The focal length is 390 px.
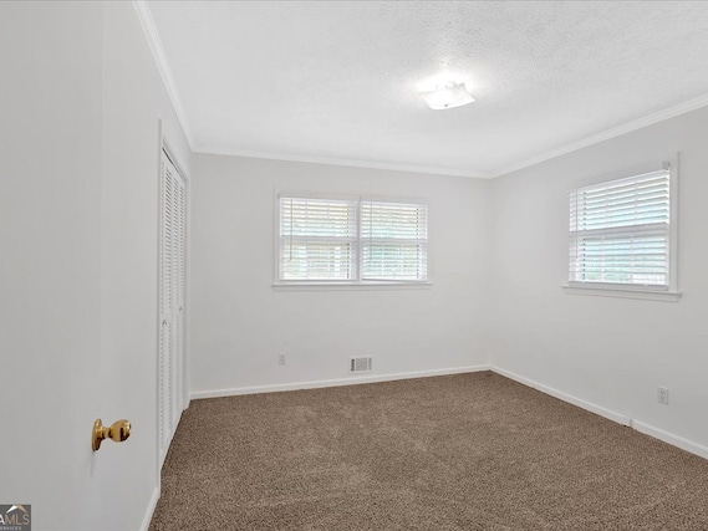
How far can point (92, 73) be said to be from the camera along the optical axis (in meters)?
0.96

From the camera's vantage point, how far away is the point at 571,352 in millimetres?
3755

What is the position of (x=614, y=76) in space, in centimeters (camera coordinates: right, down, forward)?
(156, -114, 238)

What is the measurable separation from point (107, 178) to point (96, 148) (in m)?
0.38

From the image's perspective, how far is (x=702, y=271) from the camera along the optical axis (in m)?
2.75

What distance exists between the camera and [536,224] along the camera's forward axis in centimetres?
417

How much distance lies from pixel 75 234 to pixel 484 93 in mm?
2570

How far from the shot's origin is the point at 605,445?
9.38 feet

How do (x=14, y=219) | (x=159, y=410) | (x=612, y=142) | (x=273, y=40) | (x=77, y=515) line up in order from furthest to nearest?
(x=612, y=142) → (x=159, y=410) → (x=273, y=40) → (x=77, y=515) → (x=14, y=219)

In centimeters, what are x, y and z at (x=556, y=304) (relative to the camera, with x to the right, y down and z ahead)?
(201, 38, 392)

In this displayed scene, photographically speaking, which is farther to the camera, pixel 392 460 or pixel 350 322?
pixel 350 322

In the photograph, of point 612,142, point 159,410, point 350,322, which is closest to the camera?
point 159,410

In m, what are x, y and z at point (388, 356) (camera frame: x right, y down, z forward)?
(0.39, 1.02, 4.44)

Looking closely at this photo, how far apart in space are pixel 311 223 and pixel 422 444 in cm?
239

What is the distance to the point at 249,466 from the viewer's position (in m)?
2.51

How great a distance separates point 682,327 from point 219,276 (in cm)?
383

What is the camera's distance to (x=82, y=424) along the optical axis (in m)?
0.85

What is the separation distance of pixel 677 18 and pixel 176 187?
3088 millimetres

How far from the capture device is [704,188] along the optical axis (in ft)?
8.97

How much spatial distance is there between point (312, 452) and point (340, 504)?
62cm

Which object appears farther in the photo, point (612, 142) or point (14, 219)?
point (612, 142)

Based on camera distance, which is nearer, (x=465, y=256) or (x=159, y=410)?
(x=159, y=410)

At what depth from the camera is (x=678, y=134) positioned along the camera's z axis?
2.89 meters
